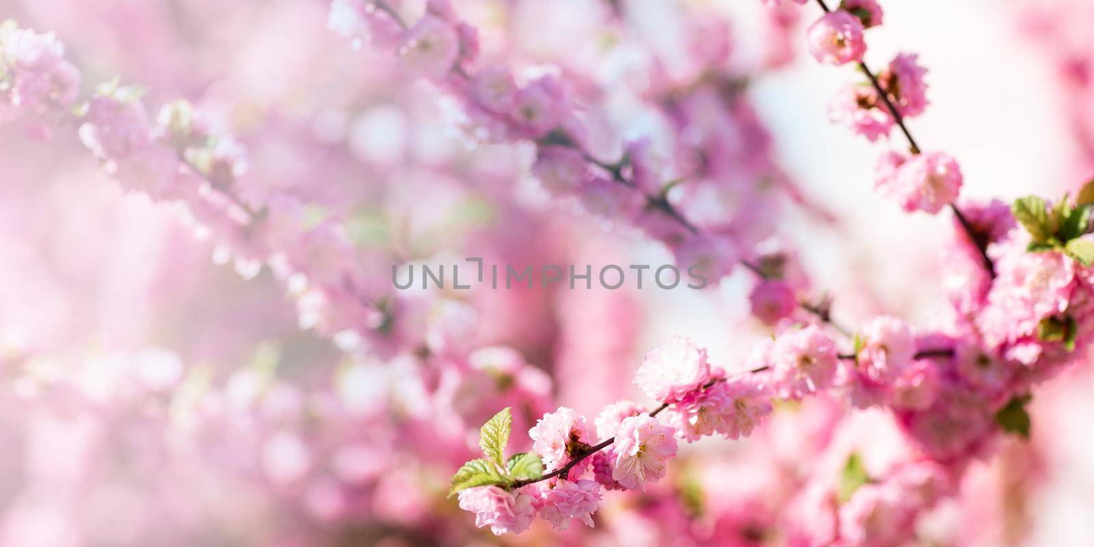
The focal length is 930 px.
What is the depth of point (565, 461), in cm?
31.6
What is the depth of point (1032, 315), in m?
0.365
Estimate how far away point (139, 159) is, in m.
0.392
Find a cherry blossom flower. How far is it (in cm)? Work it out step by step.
Location: (919, 180)
Edge pixels: (878, 175), (961, 185)
Span in pixels = √((961 - 878)² + (185 - 175)²) = 84 px
Real span ≈ 3.3 cm
Distance = focal length × real span / span in pixels = 930 × 3.3 / 84 = 36.5 cm
